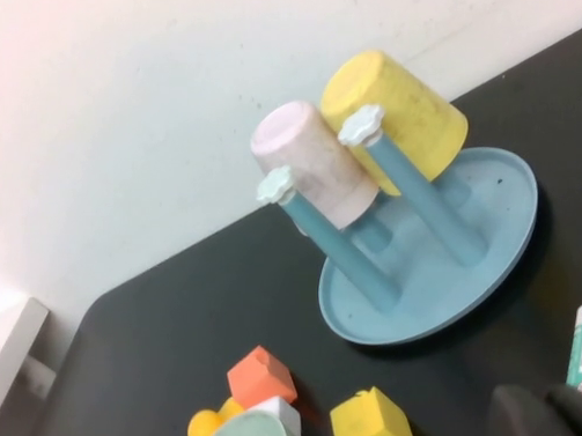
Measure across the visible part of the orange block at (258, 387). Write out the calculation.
Actual span ≈ 4.4 cm
Edge pixels: (240, 403), (284, 366)
Apparent span = √((284 − 240)² + (403 − 366)²) = 57 px
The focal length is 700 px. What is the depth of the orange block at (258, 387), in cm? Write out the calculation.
Distance = focal length × actual span / apparent span = 700 × 4.4 / 57 = 54.0 cm
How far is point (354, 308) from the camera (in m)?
0.523
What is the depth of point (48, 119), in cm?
75.4
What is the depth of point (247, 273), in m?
0.685
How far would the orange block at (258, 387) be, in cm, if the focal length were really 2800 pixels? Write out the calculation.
Distance = focal length × actual span / apparent span = 2800 × 4.4 / 57 = 216.1 cm
